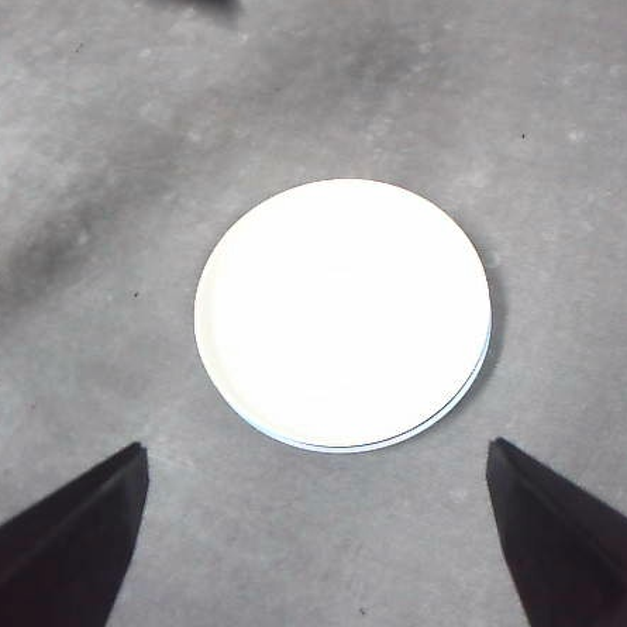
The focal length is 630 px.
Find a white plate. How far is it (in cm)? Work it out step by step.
Location: (341, 321)
Edges: (195, 315), (489, 315)
Apparent size = 489 − 195 = 294 px
Actual size ≈ 20.8 cm
Distance from the camera = focal length × actual size / apparent size = 630 × 20.8 / 294 = 44.6 cm
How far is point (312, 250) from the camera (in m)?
0.481
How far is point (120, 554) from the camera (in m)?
0.108
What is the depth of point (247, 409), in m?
0.419
